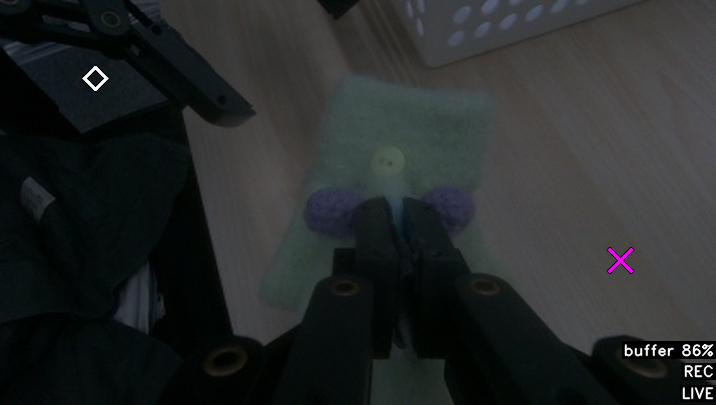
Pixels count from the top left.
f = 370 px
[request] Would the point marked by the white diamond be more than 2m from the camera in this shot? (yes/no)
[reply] no
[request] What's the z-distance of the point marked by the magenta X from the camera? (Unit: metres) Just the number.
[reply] 0.168
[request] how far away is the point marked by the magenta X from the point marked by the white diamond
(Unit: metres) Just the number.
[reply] 1.263
